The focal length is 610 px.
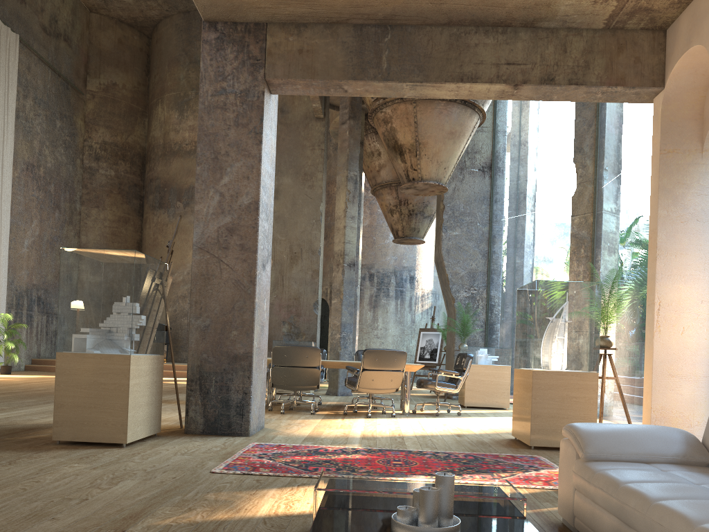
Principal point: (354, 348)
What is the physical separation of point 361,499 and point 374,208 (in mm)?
17304

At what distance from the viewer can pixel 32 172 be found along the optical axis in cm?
1687

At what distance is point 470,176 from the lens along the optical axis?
12010 mm

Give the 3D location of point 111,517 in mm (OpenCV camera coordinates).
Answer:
(-1118, 777, 2804)

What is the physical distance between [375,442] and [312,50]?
3.67 meters

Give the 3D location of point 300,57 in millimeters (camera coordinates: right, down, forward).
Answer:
(-498, -2700, 5645)

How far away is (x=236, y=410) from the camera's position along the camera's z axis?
5.63m

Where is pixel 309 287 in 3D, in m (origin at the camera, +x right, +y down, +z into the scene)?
(-0.94, -1.25, 12.61)

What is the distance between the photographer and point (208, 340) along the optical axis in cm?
565

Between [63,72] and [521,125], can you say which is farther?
[521,125]

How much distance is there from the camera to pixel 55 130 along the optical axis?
1795 centimetres

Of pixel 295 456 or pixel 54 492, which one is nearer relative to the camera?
pixel 54 492

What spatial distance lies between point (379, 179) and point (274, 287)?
13.3ft

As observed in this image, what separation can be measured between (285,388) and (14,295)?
11864 mm

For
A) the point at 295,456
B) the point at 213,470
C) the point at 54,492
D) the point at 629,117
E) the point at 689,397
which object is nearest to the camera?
the point at 54,492

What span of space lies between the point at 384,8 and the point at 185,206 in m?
15.1

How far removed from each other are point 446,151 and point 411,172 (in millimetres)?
650

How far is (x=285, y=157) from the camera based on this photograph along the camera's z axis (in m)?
12.7

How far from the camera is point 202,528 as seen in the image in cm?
269

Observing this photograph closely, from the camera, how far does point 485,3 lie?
523cm

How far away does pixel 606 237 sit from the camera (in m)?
24.9

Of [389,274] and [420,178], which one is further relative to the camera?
[389,274]

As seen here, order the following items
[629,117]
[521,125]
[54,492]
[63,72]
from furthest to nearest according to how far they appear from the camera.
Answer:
1. [521,125]
2. [63,72]
3. [629,117]
4. [54,492]
